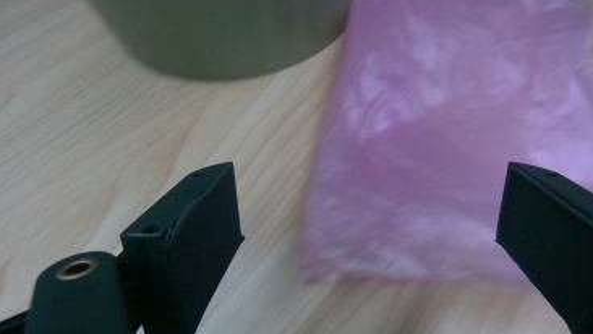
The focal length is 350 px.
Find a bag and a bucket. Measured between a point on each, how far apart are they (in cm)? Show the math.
Bag: at (459, 130), depth ≈ 17.6 cm
Bucket: at (217, 23), depth ≈ 16.9 cm
Gap in the image plane ≈ 12.9 cm
Depth gap = 17.6 - 16.9 = 0.7 cm
Straight-line distance = sqrt(gap in the image plane^2 + depth gap^2) = sqrt(12.9^2 + 0.7^2) = 12.9 cm
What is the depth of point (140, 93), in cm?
19.8
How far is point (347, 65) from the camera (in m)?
0.200
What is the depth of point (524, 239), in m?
0.089
